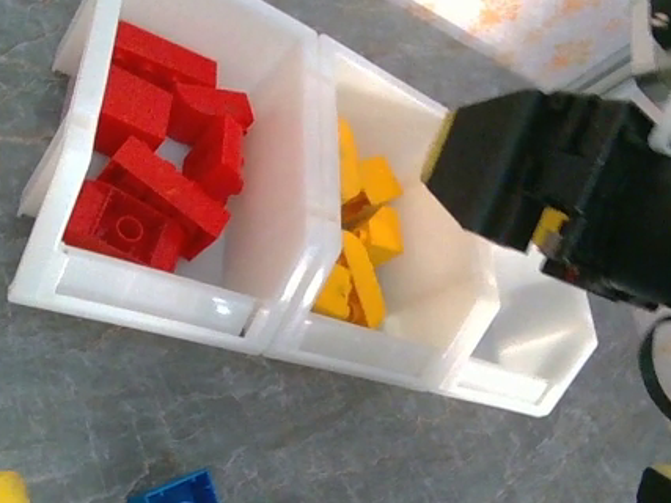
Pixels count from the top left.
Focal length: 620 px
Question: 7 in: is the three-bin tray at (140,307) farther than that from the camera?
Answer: yes

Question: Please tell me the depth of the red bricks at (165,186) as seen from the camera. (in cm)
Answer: approx. 30.3 cm

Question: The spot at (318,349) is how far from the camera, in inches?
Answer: approx. 12.6 in

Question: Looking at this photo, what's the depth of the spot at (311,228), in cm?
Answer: approx. 29.3 cm

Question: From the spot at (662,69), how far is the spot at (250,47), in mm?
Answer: approx. 208 mm

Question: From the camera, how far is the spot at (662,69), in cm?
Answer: approx. 23.9 cm

